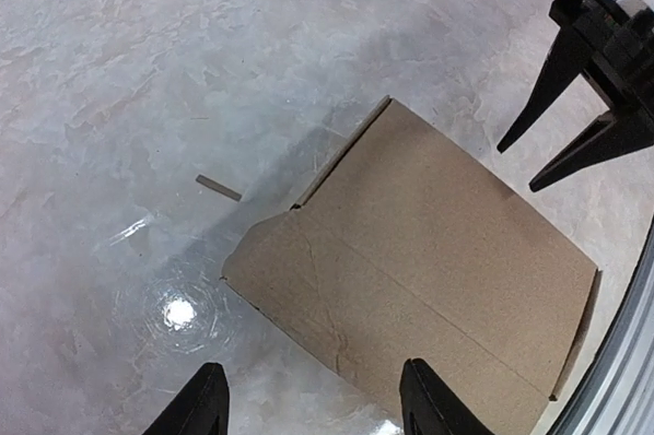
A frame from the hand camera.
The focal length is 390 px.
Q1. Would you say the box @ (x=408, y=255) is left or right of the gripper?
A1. Right

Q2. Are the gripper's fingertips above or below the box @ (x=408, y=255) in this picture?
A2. Below

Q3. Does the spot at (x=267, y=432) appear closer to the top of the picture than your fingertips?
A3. No

